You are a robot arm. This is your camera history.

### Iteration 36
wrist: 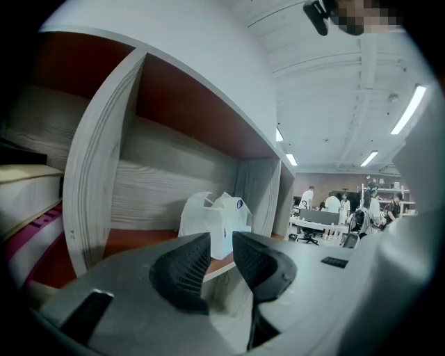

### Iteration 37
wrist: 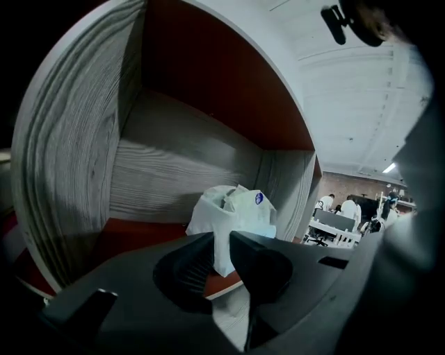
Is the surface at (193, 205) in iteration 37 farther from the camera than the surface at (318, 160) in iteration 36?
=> No.
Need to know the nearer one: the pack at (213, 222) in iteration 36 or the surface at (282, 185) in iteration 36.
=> The pack at (213, 222) in iteration 36.
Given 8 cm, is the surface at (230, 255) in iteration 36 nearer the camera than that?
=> No.
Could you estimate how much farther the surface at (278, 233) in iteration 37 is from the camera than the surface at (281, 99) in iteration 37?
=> Approx. 10.4 cm.
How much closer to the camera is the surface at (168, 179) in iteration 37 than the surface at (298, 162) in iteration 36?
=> 381.4 cm.
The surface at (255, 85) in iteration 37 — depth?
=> Approx. 8.6 cm.
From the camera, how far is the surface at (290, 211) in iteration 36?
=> Approx. 41.3 cm.
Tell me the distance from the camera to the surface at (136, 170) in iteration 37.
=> Approx. 12.5 cm.
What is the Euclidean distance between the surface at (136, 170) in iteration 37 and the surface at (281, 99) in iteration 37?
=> Approx. 20.9 cm.
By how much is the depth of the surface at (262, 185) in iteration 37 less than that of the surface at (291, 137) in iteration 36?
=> 233.8 cm.
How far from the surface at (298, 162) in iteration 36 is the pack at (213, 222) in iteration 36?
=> Approx. 508.8 cm.
